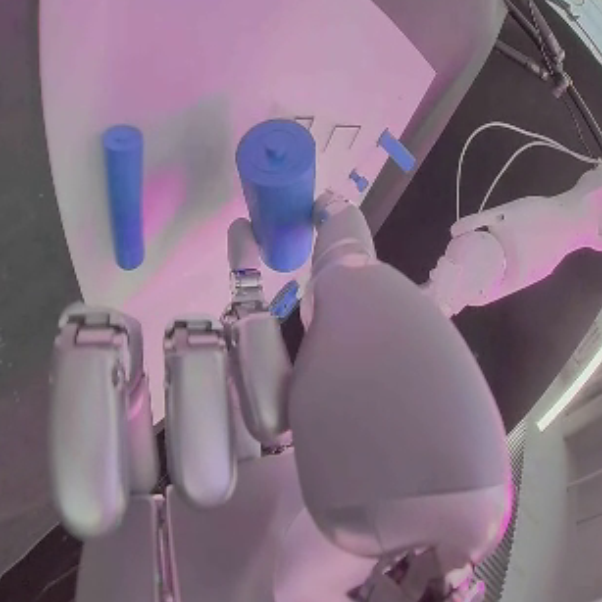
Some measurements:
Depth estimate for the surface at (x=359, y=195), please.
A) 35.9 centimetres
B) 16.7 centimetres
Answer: A
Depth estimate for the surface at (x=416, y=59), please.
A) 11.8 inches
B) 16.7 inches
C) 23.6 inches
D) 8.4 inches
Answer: D
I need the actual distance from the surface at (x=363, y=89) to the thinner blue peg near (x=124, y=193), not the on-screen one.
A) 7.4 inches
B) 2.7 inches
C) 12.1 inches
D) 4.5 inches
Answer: A
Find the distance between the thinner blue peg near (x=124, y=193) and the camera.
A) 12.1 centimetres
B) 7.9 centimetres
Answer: B
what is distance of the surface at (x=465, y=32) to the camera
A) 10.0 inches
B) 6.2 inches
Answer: A
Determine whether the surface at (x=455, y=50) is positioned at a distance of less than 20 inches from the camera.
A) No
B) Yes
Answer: B
